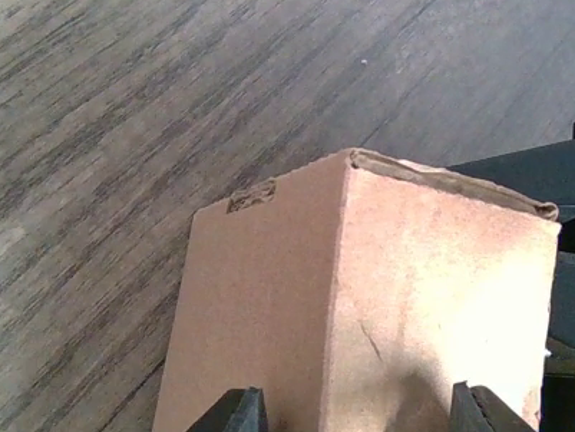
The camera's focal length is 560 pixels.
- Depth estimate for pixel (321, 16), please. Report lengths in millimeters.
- 190 mm
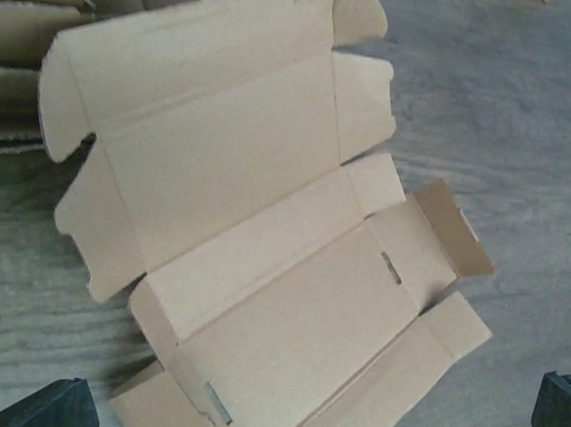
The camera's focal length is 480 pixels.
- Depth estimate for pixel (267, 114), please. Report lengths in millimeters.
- 314 mm
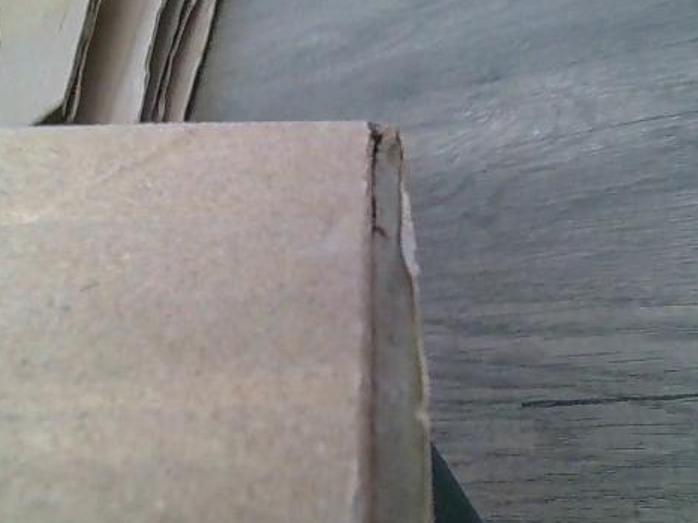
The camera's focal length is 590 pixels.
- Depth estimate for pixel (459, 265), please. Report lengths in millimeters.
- 224 mm
